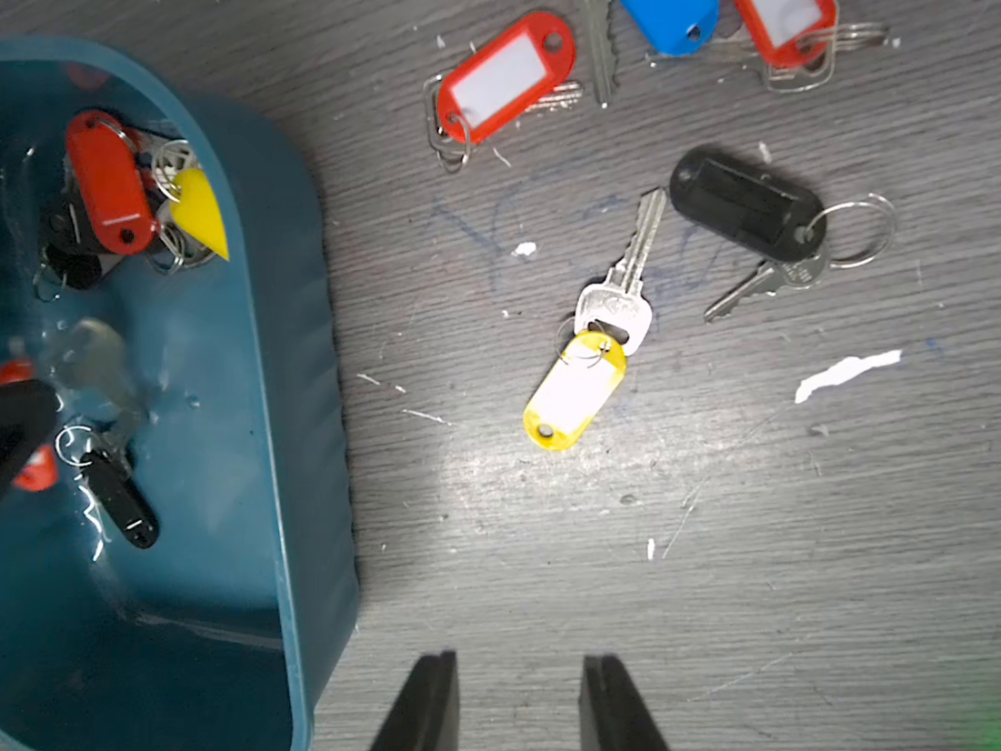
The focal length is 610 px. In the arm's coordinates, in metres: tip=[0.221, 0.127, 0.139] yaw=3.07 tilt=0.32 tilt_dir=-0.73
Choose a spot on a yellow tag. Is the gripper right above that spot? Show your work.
Yellow tag: at (589, 370)
Where the gripper would land: (634, 385)
Error right in the picture: about -0.015 m
Error up in the picture: about 0.005 m
Picture right, in the arm's axes = (cos(yaw), sin(yaw)) = (cos(3.07), sin(3.07)) = (-0.997, 0.072)
Picture up, in the arm's axes = (-sin(yaw), cos(yaw)) = (-0.072, -0.997)
Move = error right * picture right + error up * picture up = -0.015 * (-0.997, 0.072) + 0.005 * (-0.072, -0.997) = (0.015, -0.006) m
New position = tip + move = (0.221, 0.127) + (0.015, -0.006) = (0.236, 0.121) m
Distance to move = sqrt(0.015^2 + (-0.006)^2) = 0.016 m
Lined up (within 0.02 m)? 0.016 < 0.02, so yes
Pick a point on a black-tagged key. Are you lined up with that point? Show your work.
Black-tagged key: at (728, 192)
Where the gripper would land: (634, 385)
Error right in the picture: about 0.027 m
Error up in the picture: about 0.063 m
Picture right, in the arm's axes = (cos(yaw), sin(yaw)) = (cos(3.07), sin(3.07)) = (-0.997, 0.072)
Picture up, in the arm's axes = (-sin(yaw), cos(yaw)) = (-0.072, -0.997)
Move = error right * picture right + error up * picture up = 0.027 * (-0.997, 0.072) + 0.063 * (-0.072, -0.997) = (-0.031, -0.061) m
New position = tip + move = (0.221, 0.127) + (-0.031, -0.061) = (0.190, 0.066) m
Distance to move = sqrt((-0.031)^2 + (-0.061)^2) = 0.068 m
Lined up (within 0.02 m)? 0.068 >= 0.02, so no
